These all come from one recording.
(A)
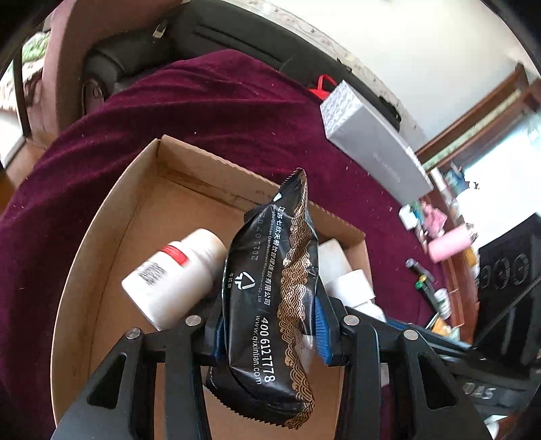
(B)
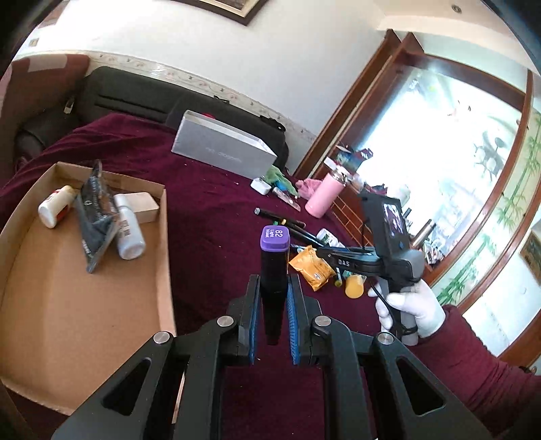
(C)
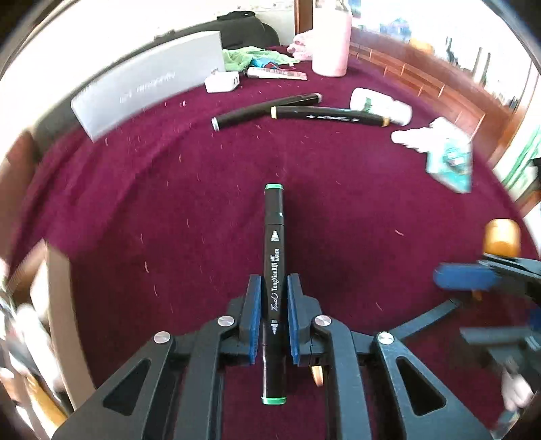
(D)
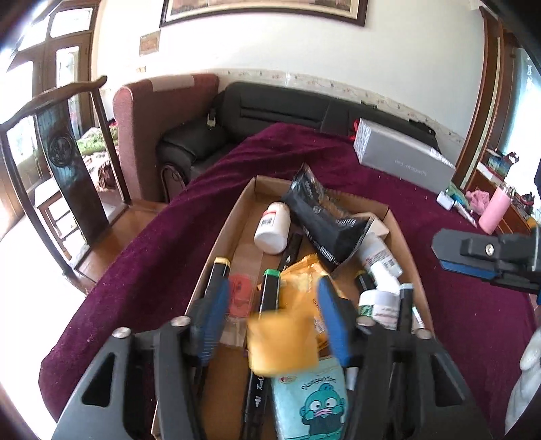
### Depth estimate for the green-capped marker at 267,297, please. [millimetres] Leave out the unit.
147

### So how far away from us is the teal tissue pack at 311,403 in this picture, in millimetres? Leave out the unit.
96

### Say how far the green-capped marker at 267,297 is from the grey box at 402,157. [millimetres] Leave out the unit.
492

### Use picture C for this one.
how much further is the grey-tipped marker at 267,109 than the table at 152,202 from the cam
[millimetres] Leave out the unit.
45

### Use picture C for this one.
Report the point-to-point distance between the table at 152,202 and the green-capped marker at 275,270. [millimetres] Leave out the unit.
135

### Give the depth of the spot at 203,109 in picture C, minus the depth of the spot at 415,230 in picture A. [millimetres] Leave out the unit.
-191

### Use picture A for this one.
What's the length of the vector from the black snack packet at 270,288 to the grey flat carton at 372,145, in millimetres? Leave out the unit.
358

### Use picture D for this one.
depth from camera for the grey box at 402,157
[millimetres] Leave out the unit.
427

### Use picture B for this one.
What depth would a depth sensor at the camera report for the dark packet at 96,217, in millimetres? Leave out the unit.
161

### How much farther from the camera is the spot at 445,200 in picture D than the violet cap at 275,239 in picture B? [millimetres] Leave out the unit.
300

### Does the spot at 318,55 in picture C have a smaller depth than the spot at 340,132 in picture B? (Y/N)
Y

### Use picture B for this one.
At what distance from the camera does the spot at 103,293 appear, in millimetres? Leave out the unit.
148

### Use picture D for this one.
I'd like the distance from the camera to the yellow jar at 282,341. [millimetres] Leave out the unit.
100

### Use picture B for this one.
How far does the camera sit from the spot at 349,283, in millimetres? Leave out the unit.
402

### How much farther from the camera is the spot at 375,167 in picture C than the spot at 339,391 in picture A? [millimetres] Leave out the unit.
45

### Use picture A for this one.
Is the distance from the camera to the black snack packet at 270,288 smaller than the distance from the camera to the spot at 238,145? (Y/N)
Y

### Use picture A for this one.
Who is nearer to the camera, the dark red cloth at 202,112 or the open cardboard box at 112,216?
open cardboard box

